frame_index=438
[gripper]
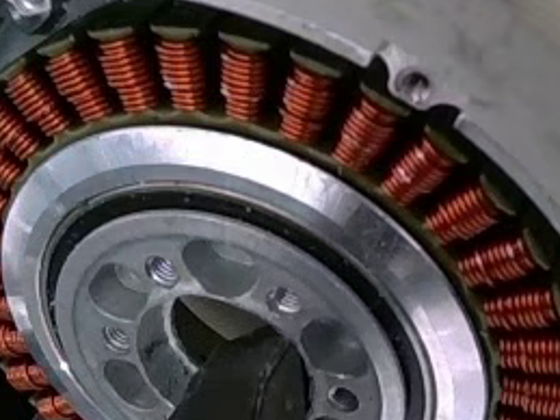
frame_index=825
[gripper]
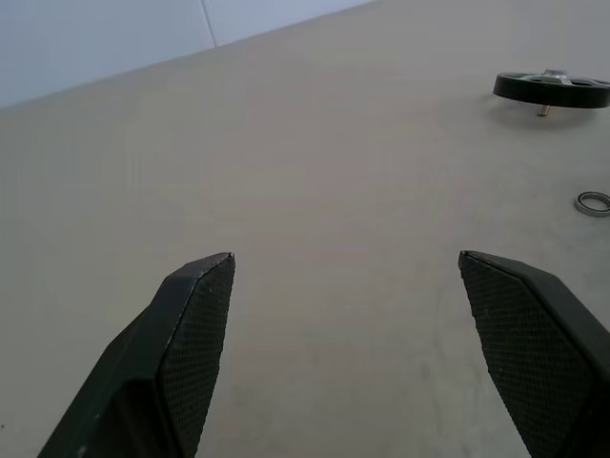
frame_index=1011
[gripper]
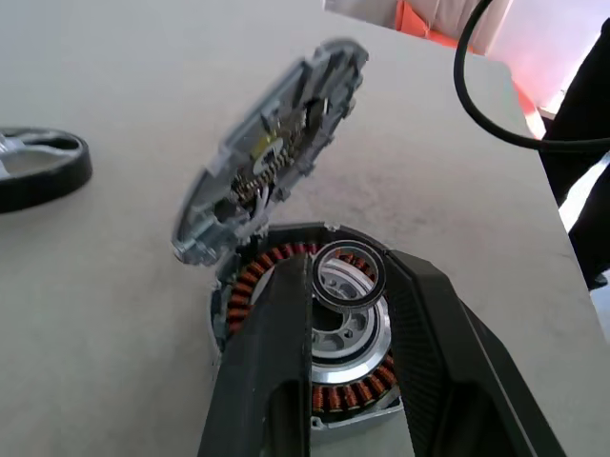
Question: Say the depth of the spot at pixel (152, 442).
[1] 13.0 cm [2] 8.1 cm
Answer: 1

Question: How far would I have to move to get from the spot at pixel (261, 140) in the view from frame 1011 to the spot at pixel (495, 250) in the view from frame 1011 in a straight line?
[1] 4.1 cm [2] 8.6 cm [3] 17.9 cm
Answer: 3

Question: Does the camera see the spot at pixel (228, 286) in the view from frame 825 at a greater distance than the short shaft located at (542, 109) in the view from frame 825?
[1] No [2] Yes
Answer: 1

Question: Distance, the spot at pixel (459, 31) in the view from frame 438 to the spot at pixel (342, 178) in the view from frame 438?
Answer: 1.7 cm

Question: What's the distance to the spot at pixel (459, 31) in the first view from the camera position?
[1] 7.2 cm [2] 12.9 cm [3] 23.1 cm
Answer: 1

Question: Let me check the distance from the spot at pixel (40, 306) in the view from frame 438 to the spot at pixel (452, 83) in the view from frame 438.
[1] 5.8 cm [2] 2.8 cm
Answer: 1

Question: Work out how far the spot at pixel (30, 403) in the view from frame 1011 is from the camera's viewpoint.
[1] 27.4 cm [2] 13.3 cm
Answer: 2

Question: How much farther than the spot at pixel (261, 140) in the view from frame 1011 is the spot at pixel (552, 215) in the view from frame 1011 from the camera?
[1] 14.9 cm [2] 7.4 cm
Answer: 1

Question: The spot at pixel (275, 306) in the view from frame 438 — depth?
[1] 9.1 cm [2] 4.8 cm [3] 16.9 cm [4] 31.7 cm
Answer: 1

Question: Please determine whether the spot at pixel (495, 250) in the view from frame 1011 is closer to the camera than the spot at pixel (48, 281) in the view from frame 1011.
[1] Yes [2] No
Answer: 2

